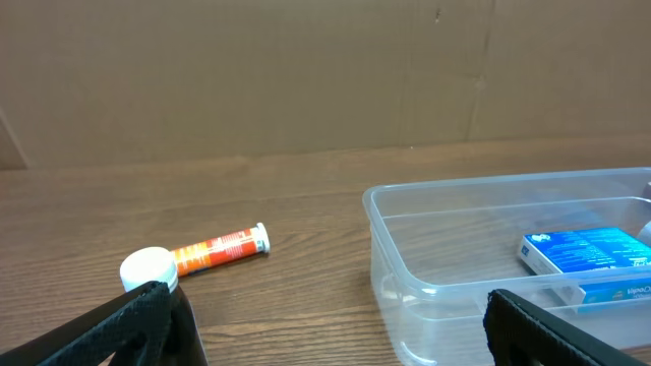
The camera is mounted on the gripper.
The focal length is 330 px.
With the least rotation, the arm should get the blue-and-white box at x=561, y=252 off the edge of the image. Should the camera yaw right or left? left
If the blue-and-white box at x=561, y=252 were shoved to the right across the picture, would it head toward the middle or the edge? the edge
